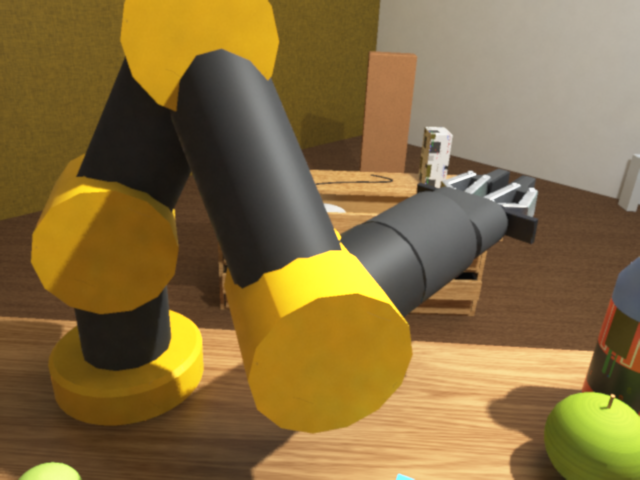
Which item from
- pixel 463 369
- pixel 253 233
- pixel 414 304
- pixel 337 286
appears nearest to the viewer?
pixel 337 286

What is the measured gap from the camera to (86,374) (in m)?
0.406

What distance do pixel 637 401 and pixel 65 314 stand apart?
168.2 cm

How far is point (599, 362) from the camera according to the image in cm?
41.3

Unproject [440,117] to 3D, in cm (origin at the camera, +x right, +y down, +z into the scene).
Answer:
(80.0, -81.3, 355.3)

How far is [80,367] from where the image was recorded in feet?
1.355

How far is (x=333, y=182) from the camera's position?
164.9 centimetres

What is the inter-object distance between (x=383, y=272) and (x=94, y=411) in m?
0.243

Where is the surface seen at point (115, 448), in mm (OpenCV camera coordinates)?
(-148, 151, 388)

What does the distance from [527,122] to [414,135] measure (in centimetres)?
80.8

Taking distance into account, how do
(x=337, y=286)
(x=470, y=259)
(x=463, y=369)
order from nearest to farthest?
1. (x=337, y=286)
2. (x=470, y=259)
3. (x=463, y=369)

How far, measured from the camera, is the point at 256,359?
0.268m

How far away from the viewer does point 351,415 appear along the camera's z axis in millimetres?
303

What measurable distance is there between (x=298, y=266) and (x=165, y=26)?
15.7 cm

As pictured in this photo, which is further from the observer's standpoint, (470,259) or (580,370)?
(580,370)

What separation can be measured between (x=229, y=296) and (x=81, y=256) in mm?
103

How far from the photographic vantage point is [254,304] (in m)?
0.289

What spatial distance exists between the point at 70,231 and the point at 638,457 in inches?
15.32

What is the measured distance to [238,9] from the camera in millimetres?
313

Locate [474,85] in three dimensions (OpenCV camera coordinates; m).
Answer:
(0.959, -0.959, 3.324)

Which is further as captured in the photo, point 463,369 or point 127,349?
point 463,369

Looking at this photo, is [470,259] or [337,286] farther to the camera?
[470,259]

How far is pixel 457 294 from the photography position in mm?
1693
